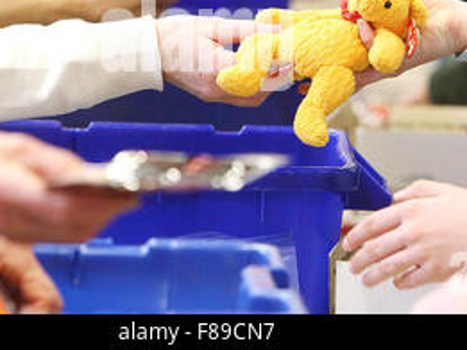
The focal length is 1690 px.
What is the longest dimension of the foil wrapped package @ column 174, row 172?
Approx. 0.18 m
